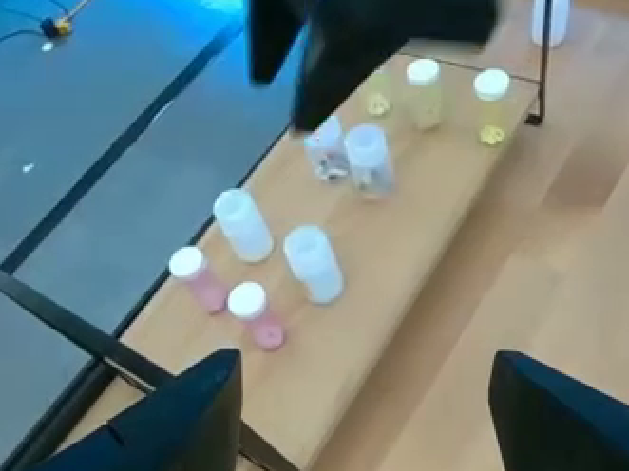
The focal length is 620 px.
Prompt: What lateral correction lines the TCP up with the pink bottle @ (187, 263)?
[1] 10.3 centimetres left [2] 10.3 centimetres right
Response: 1

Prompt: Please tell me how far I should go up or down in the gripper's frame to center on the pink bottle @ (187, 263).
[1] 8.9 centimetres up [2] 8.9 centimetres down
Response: 2

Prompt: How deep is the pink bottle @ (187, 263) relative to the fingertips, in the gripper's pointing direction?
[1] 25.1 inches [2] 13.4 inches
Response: 2

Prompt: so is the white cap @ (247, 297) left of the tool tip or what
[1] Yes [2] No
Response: 1

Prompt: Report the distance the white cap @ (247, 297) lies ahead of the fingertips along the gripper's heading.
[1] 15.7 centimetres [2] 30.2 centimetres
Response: 2

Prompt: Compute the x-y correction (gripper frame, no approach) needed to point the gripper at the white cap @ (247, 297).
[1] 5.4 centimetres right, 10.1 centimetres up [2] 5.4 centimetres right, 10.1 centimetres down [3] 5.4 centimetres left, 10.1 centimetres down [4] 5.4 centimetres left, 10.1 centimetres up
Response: 3

